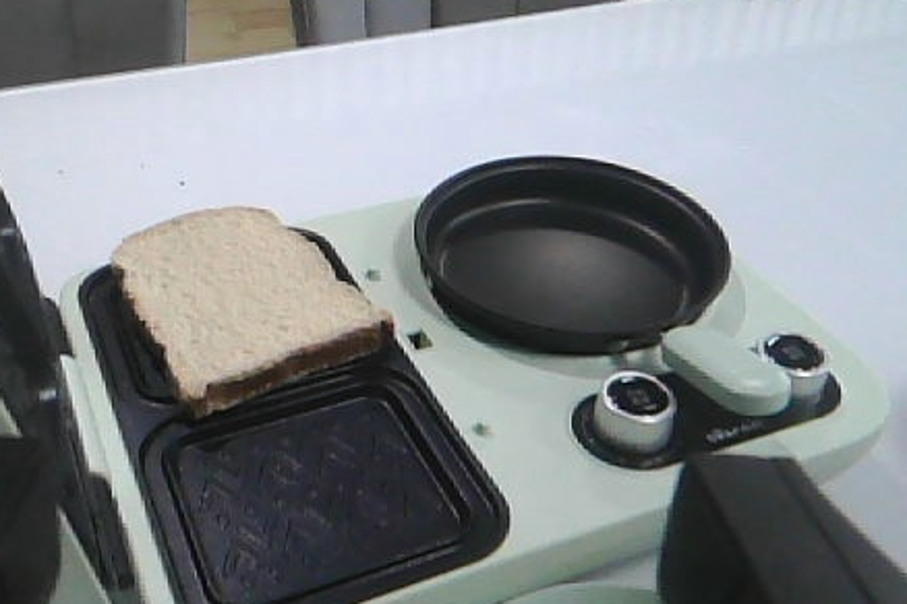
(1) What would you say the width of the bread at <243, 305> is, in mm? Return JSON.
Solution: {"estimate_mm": 95}
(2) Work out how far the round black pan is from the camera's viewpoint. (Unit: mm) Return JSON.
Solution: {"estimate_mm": 564}
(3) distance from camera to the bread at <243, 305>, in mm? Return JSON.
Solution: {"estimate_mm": 488}
